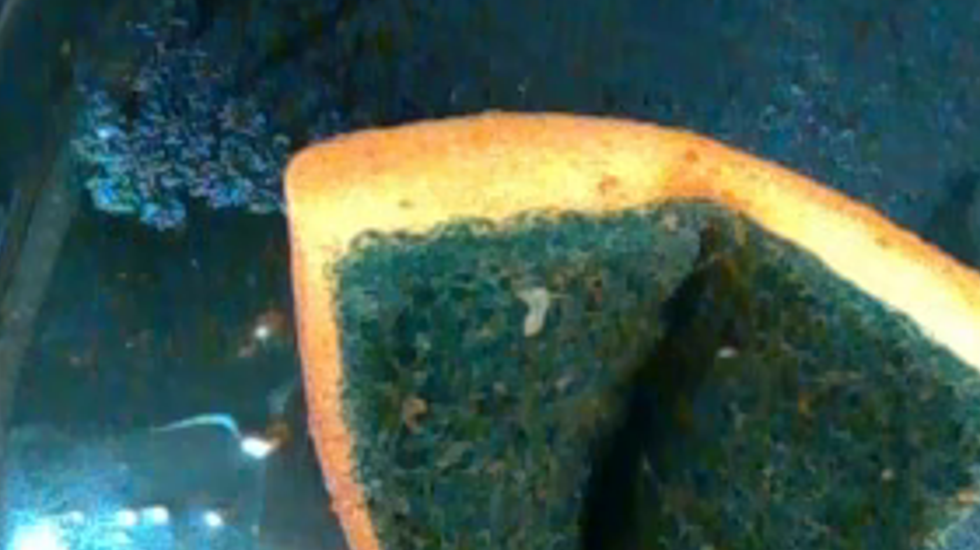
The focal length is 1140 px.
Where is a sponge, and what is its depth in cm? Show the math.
Position in the image: (673, 387)
Opposite edges: (344, 527), (950, 527)
Span in the image = 950 − 344 = 606 px
Real span ≈ 4.0 cm
Distance from the camera = focal length × real span ÷ span in the image = 1140 × 4.0 ÷ 606 = 7.5 cm
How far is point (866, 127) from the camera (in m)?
0.149
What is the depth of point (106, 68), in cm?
12.1
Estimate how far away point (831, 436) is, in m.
0.076
